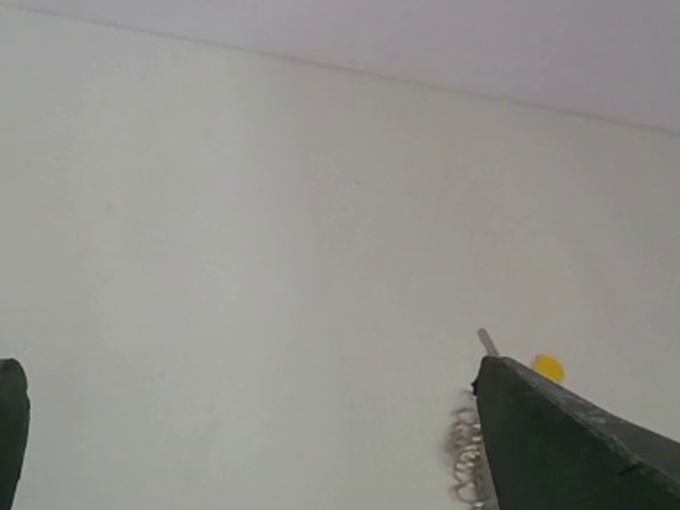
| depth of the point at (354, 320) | 56.4 cm. |
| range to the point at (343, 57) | 79.3 cm. |
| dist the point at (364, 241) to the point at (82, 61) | 30.1 cm. |
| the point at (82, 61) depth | 67.5 cm. |
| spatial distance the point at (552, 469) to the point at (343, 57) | 71.6 cm. |
